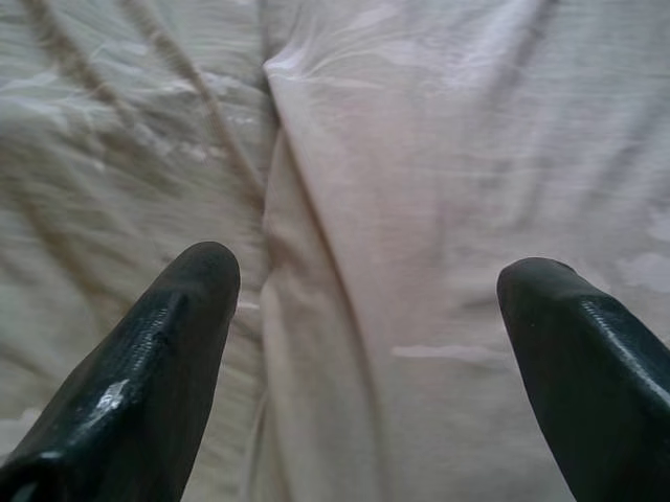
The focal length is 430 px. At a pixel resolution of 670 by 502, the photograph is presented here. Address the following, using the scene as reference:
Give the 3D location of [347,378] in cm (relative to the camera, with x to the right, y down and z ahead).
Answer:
(0.3, 4.7, 15.6)

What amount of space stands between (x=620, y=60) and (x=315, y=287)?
25.5 cm

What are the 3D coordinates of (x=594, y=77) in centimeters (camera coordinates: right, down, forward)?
(15.7, -10.7, 25.6)

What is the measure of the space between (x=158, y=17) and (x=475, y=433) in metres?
0.35

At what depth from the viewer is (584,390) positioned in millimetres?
69

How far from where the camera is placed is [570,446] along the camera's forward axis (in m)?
0.07

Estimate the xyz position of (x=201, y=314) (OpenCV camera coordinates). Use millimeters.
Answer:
(-25, 11, 76)

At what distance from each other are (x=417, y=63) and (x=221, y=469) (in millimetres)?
235

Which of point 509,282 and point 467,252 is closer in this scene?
point 509,282

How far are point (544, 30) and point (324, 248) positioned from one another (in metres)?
0.22

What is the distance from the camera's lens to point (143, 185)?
252 mm

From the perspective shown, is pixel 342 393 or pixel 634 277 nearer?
pixel 342 393

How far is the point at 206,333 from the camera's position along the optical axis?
0.257ft

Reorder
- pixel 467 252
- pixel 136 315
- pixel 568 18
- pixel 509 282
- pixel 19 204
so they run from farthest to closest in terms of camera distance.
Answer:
1. pixel 568 18
2. pixel 19 204
3. pixel 467 252
4. pixel 509 282
5. pixel 136 315

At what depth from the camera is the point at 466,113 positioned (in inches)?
8.54

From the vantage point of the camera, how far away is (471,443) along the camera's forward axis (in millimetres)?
139

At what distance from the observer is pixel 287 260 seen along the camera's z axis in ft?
0.68

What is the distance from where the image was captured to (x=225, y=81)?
0.994 ft

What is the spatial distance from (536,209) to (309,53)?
0.517 ft

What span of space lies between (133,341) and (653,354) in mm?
76

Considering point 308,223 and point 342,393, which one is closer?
point 342,393

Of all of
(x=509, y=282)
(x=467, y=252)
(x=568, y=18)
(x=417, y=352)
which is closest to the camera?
(x=509, y=282)

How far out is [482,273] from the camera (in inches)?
6.69
